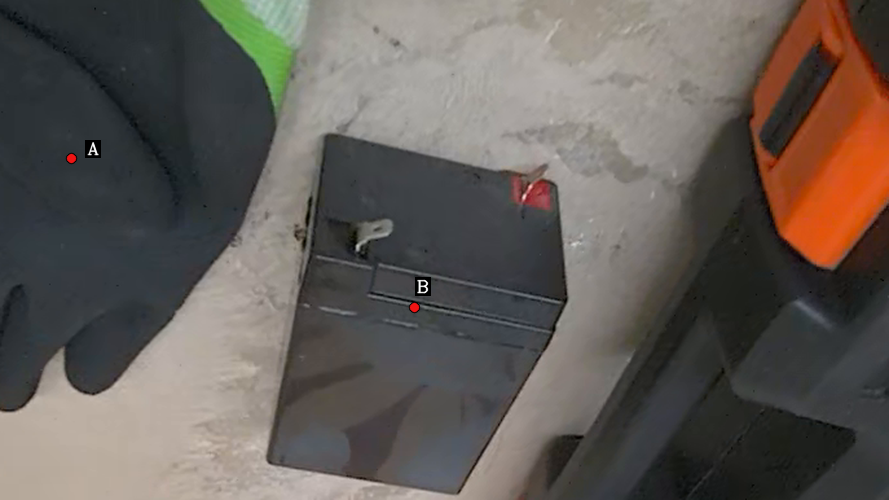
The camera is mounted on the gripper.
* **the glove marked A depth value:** 22.9 cm
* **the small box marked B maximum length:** 10.4 cm
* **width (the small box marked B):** 6.8 cm
